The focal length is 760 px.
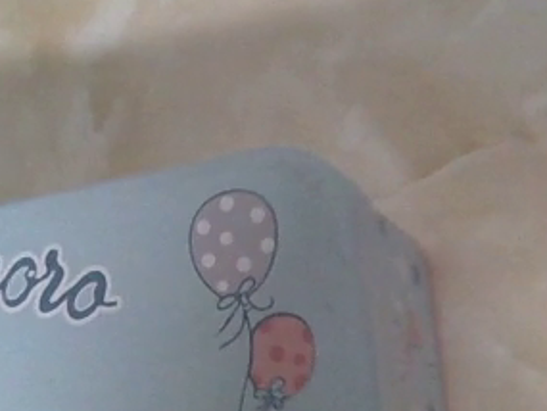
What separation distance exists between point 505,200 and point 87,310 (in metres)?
0.10

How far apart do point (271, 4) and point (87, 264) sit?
0.11 metres

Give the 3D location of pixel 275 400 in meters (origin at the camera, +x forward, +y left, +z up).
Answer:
(0.114, 0.000, -0.030)

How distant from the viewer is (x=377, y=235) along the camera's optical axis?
12.8 centimetres

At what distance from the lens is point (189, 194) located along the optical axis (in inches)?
4.99

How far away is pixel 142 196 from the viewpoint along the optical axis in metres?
0.13

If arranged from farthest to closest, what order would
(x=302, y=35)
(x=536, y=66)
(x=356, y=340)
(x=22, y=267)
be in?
1. (x=302, y=35)
2. (x=536, y=66)
3. (x=22, y=267)
4. (x=356, y=340)

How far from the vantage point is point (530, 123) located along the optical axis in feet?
0.60

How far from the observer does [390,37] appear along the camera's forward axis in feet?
0.66

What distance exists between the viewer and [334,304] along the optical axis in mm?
114

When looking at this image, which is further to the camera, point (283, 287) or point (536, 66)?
point (536, 66)

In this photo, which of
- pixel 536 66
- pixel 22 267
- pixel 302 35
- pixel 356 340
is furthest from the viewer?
pixel 302 35

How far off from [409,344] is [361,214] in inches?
1.40

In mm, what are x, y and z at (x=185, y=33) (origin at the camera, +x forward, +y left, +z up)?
(224, 24, 47)

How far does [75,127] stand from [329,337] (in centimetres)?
14.3

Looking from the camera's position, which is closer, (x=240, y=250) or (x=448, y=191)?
(x=240, y=250)

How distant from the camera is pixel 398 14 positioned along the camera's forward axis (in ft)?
0.66

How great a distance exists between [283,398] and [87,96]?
0.473ft

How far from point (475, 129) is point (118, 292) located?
101mm

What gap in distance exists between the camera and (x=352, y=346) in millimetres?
111

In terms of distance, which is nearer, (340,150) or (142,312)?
(142,312)

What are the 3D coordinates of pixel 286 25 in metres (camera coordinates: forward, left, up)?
(0.212, -0.004, 0.048)

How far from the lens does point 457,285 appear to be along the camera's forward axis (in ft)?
0.59
